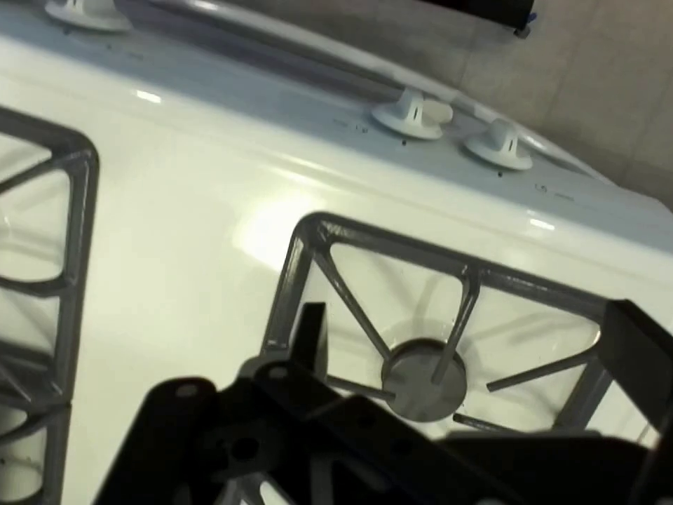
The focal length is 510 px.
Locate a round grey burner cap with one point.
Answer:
(423,392)

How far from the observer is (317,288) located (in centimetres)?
39.3

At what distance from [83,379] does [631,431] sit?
450mm

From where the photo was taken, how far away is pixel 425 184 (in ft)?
1.12

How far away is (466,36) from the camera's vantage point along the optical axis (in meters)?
1.15

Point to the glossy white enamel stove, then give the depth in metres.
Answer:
(185, 302), 0.402 metres

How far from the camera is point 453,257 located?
13.95 inches

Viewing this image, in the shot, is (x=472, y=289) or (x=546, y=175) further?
(x=546, y=175)

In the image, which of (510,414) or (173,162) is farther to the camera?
(510,414)

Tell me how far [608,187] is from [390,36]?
872 millimetres

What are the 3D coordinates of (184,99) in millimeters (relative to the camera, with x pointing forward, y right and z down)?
(344, -99, -100)

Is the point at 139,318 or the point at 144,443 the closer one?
the point at 144,443

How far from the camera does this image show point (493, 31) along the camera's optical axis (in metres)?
1.14

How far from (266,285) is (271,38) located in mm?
219

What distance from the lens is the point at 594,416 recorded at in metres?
0.40

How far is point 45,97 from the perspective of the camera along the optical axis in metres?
0.35

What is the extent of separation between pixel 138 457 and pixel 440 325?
33.8cm

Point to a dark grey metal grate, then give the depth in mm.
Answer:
[529, 288], 358 mm

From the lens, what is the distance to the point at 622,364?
0.14m

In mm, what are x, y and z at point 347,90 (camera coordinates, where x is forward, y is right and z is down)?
(452, 10, -142)
